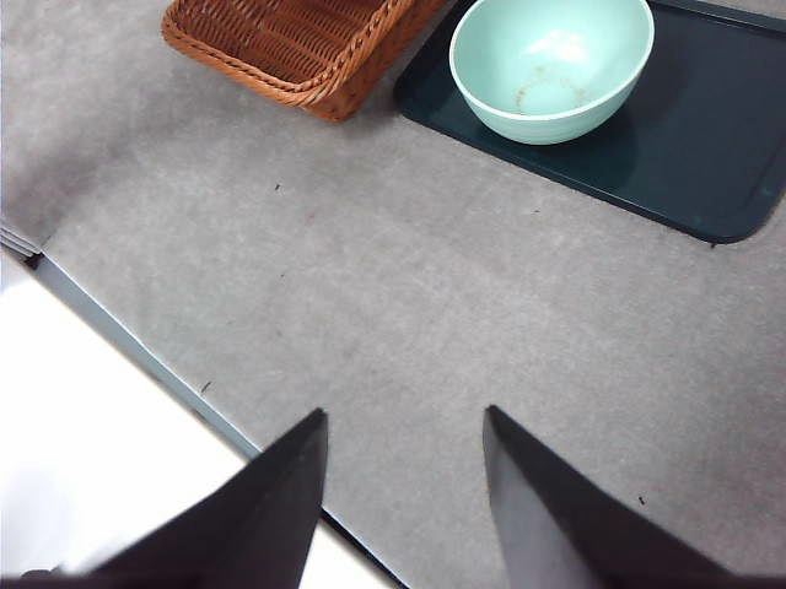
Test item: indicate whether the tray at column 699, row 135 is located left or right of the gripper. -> right
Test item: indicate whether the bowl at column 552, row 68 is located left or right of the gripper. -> right
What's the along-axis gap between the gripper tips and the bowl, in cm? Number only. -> 31.6
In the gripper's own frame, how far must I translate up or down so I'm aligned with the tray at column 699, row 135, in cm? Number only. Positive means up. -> +3.8
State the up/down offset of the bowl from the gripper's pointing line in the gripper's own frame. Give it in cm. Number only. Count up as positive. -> +7.8
